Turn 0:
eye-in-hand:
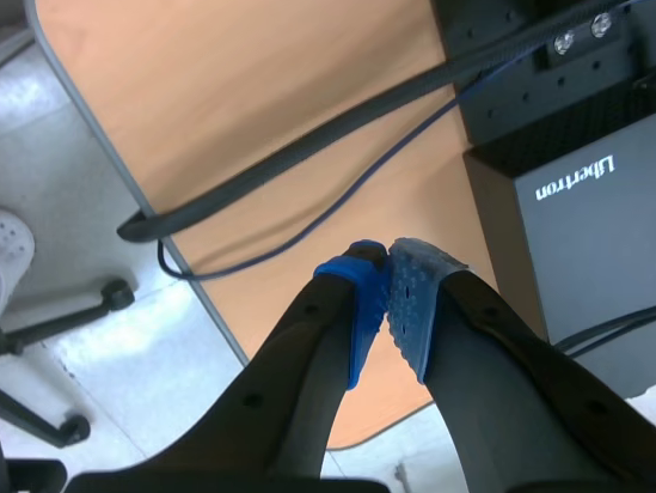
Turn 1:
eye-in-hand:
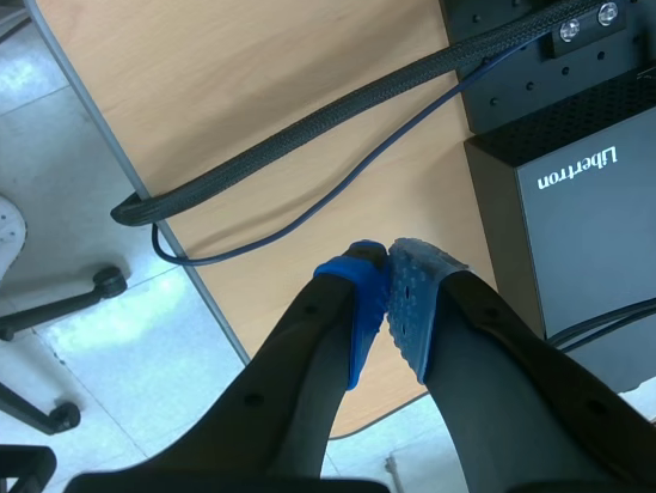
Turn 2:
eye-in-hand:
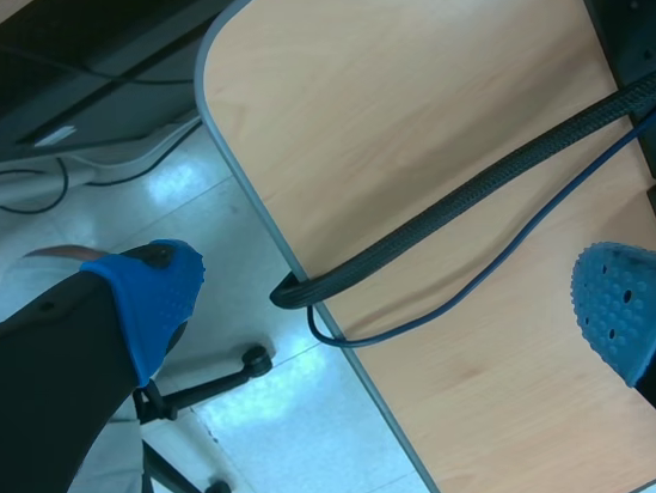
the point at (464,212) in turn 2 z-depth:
0.32 metres
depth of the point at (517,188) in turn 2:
0.31 metres
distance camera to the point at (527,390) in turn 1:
0.07 metres
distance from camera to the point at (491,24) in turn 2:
0.28 metres
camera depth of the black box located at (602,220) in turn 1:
0.32 metres
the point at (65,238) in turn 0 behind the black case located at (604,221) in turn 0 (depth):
0.79 metres
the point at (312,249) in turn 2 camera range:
0.33 metres
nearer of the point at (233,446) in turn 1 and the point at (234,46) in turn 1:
the point at (233,446) in turn 1
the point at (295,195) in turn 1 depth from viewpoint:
0.35 metres
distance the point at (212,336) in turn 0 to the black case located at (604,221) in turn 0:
1.10 metres
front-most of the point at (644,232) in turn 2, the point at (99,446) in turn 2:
the point at (644,232) in turn 2
